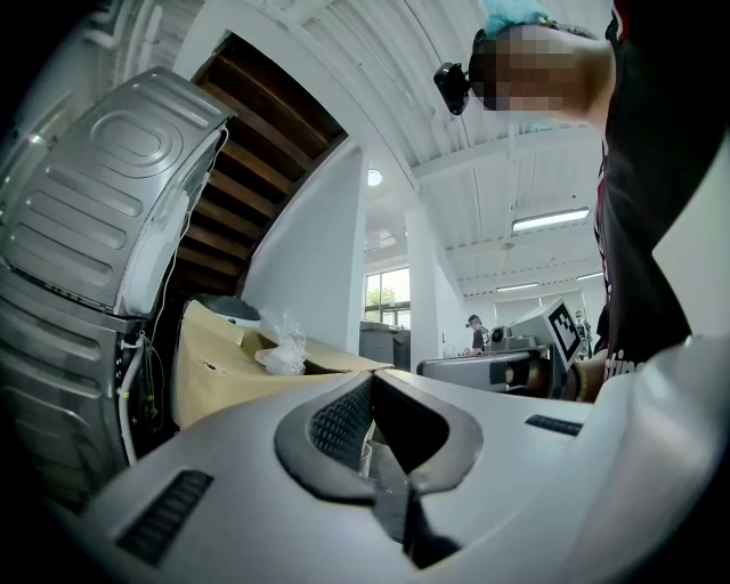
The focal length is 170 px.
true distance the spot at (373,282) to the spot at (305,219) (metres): 2.6
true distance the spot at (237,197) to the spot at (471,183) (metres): 2.4
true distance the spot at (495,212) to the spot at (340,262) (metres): 2.5
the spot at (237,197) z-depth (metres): 1.2
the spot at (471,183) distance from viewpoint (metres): 1.6
